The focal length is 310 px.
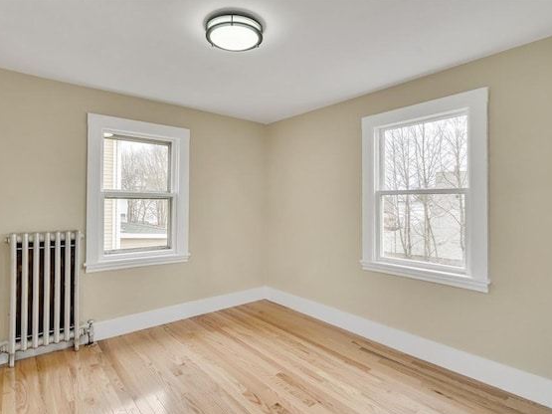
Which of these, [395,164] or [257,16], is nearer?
[257,16]

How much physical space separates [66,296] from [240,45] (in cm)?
253

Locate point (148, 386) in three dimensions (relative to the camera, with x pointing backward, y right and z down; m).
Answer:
(-2.25, -0.93, 1.31)

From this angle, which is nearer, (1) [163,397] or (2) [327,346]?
(1) [163,397]

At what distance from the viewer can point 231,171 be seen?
161 inches

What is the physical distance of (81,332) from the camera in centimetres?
285

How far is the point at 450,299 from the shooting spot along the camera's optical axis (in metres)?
2.65

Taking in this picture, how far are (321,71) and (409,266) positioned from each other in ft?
6.24

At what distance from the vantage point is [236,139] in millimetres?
4129

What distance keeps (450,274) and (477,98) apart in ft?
4.59

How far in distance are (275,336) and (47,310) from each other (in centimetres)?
207

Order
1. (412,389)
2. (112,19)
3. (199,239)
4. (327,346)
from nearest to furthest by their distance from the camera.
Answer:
(112,19)
(412,389)
(327,346)
(199,239)

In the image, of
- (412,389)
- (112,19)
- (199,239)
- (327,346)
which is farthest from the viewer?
(199,239)

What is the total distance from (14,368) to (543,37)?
4603 mm

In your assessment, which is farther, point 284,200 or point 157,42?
point 284,200

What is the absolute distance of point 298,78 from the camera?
2.84 metres

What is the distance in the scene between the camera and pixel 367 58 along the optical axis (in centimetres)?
247

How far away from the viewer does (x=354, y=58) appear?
2471mm

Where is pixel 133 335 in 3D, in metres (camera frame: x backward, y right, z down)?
(-3.11, -1.44, 1.30)

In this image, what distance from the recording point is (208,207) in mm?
3863

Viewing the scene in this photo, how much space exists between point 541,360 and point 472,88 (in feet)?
6.60

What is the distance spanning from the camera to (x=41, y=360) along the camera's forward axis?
2.56 metres

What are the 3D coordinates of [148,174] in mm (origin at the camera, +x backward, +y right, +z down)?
(-3439, -1427, -362)
